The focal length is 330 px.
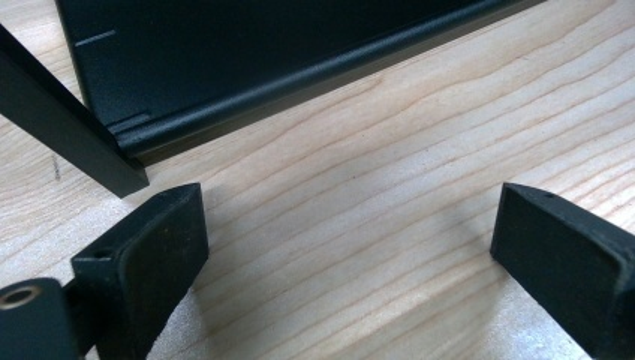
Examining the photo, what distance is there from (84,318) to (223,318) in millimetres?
56

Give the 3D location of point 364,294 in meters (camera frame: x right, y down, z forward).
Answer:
(0.016, 0.039, 0.112)

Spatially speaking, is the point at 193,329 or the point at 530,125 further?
the point at 530,125

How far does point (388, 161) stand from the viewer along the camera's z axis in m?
0.136

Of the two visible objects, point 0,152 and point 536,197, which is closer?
point 536,197

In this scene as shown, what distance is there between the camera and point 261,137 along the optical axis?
143 millimetres

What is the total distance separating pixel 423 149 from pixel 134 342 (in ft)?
0.391

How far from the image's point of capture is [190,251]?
8.6cm

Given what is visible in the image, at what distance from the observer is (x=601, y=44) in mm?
167

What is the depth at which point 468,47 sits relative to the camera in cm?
16.5

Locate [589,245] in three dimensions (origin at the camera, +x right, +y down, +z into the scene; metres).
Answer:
(0.054, 0.013, 0.064)

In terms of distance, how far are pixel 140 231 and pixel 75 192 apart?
0.088 metres

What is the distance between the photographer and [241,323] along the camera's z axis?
10.8 cm

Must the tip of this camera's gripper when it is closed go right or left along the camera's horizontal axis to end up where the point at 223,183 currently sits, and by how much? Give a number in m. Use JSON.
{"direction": "left", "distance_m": 0.048}

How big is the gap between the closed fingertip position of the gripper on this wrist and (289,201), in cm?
2.5

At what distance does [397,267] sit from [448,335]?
26 millimetres

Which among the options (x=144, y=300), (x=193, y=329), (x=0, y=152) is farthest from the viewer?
(x=0, y=152)

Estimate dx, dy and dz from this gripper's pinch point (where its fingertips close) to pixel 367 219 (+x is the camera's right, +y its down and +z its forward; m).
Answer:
(0.009, 0.008, 0.011)

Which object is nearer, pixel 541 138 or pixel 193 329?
pixel 193 329

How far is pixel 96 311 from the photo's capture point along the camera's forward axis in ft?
0.202

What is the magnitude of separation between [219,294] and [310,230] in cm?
3.9

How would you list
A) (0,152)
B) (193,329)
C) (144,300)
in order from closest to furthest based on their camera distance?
(144,300) < (193,329) < (0,152)

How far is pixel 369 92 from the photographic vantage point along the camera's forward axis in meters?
0.153

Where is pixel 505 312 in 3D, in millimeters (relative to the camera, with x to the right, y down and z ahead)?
(64, 45, 110)

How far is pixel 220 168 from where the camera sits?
136 mm

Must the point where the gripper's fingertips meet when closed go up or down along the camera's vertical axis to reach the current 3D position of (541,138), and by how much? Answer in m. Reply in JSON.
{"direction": "up", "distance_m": 0.026}
